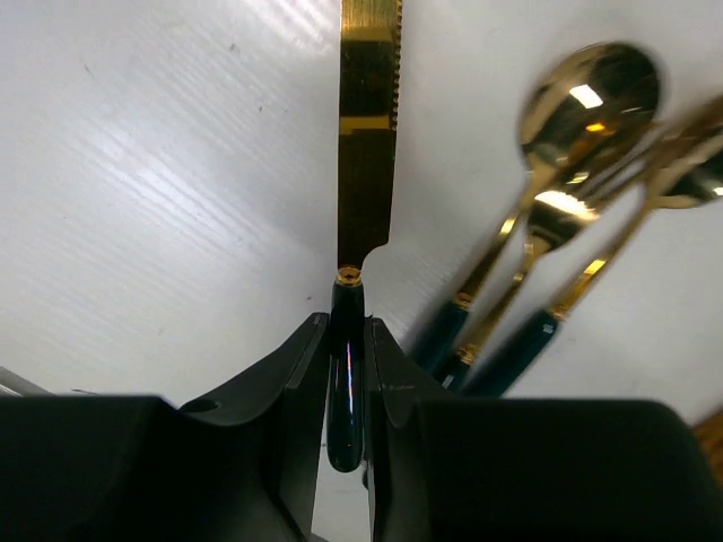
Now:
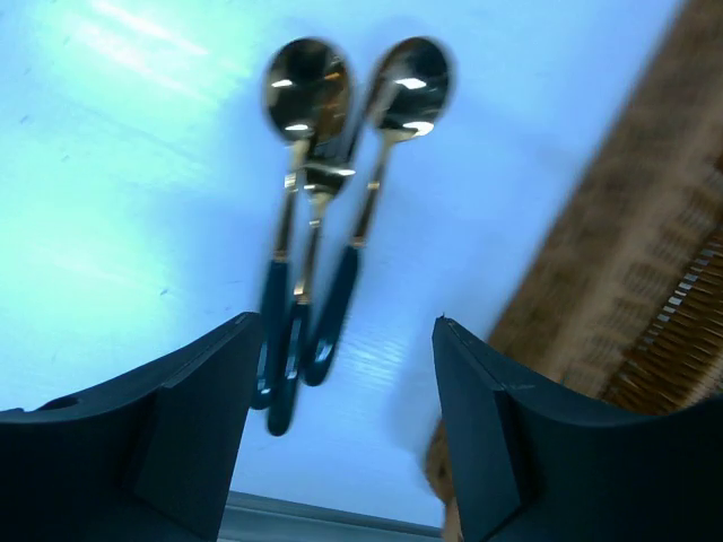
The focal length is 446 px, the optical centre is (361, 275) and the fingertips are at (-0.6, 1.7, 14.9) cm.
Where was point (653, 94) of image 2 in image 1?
out of view
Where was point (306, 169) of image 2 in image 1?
[536, 205]
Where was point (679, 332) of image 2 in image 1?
out of view
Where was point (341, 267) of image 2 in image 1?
[523, 334]
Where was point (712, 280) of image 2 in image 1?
out of view
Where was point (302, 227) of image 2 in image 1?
[500, 275]
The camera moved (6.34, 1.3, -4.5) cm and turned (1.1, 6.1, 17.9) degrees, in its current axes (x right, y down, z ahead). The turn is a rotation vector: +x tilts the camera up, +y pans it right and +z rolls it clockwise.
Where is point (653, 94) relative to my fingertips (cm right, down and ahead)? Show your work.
In image 1: out of view, so can't triangulate
Depth ≈ 22.1 cm
Right of the camera ≈ 14.7 cm
Down from the camera ≈ -9.1 cm
From the fingertips = (right, down, depth) - fingertips = (14.7, -9.1, 22.1) - (-0.6, 1.7, 14.9) = (15.3, -10.8, 7.2) cm
Between the fingers? no
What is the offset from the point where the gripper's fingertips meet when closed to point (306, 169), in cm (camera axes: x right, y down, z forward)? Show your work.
In image 1: (536, 205)
Lens distortion: small
Corrected for the turn = (536, 205) rotated by (-1.1, -6.1, -17.9) degrees = (456, 174)
Parallax in x = 456 - 306 = 150 px
Pixels from centre = 456 - 361 = 95 px
Depth = (focal length × move right - pixels from centre × move ahead) / parallax = (446 × 6.34 - 95 × (-4.5)) / 150 = (2827.64 - (-427.5)) / 150 = 3255.14 / 150 = 21.7 cm
Right of the camera = (x - centre x) × depth / focal length = (306 - 361) × 21.7 / 446 = -2.7 cm
Down from the camera = (y - centre y) × depth / focal length = (169 - 275) × 21.7 / 446 = -5.2 cm
From the fingertips = (right, down, depth) - fingertips = (-2.7, -5.2, 21.7) - (-0.6, 1.7, 14.9) = (-2.1, -6.9, 6.8) cm
Between the fingers? no
